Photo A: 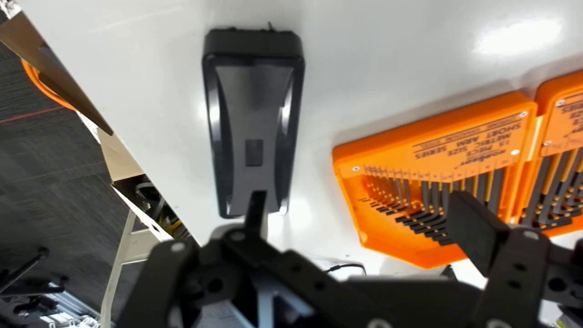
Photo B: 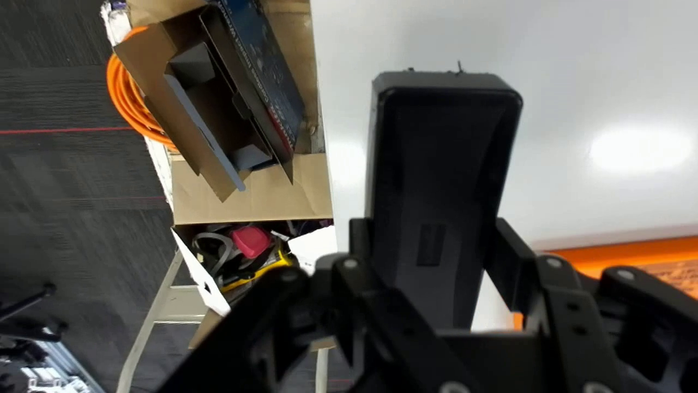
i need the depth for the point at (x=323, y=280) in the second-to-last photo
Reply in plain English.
The camera is 0.086 m from the point at (x=323, y=280) in the second-to-last photo.
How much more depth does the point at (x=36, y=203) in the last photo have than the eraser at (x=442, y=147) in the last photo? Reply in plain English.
Around 1.519 m deeper.
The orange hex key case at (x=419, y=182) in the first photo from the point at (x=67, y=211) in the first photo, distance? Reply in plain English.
Roughly 2.037 m in a straight line.
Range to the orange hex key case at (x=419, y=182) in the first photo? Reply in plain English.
The orange hex key case at (x=419, y=182) in the first photo sits about 0.254 m away.
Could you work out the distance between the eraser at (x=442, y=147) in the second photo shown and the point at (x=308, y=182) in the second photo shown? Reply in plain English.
~0.877 m
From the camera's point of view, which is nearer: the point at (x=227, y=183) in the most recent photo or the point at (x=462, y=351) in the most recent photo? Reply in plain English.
The point at (x=462, y=351) in the most recent photo.
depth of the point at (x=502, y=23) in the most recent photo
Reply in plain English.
Maybe 0.188 m.
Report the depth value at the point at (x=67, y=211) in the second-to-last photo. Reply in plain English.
I'd estimate 1.795 m.
